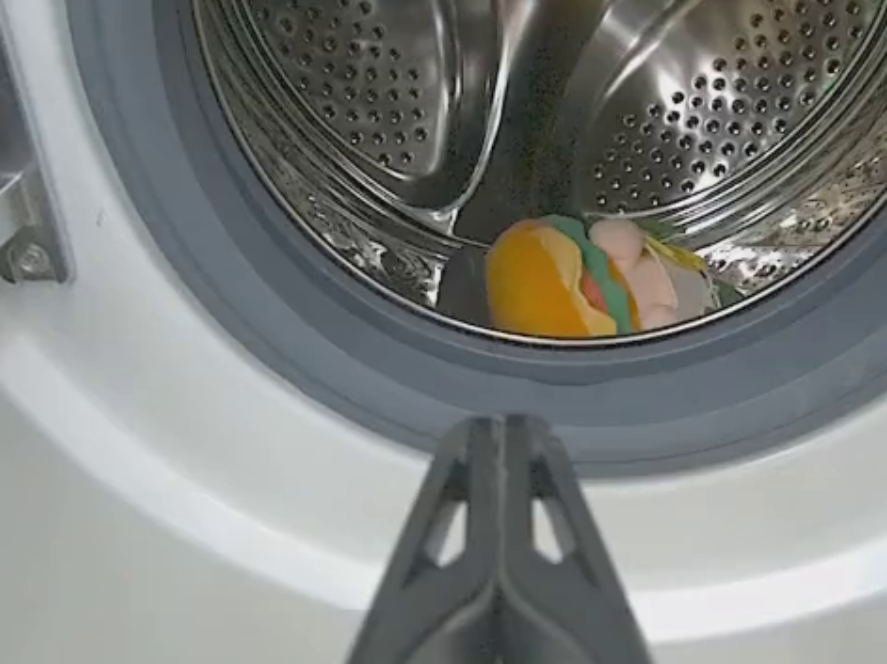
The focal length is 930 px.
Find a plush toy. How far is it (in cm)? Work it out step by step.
Location: (596, 279)
Endpoints: (486, 277), (707, 277)
Span in the image = 707 - 486 = 221 px
Physical span: about 13.4 cm
Depth = focal length * physical span / span in the image = 930 * 13.4 / 221 = 56.4 cm
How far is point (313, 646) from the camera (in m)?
0.422
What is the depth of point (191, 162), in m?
0.320
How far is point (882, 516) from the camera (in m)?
0.395
